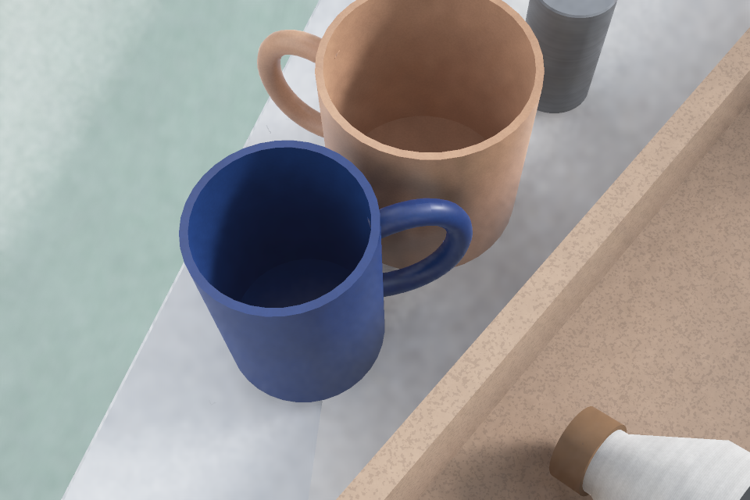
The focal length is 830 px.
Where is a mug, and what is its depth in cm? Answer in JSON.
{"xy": [422, 105], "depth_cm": 39.5}
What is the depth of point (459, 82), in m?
0.374
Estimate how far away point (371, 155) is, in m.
0.297
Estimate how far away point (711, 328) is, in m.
0.349
